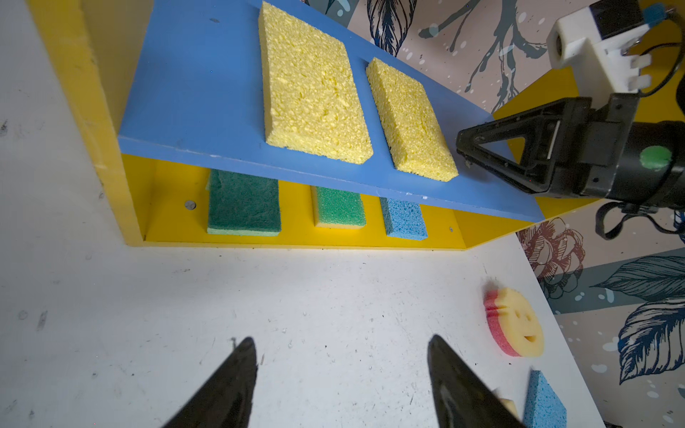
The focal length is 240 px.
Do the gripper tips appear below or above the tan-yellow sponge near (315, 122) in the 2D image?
Below.
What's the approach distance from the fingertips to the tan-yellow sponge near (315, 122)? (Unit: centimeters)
10.3 cm.
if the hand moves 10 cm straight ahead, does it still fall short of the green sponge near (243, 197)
Yes.
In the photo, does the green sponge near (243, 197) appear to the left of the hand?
Yes.
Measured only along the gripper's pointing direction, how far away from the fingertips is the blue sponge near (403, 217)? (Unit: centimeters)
26.8 cm.
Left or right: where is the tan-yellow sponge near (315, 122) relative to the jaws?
Left.
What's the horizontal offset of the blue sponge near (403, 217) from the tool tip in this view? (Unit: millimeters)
Right: 98 mm.
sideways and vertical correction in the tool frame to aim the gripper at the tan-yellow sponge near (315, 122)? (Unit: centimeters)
Left: 1.7 cm / up: 6.4 cm.
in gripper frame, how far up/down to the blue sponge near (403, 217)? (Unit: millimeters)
Down: 93 mm.
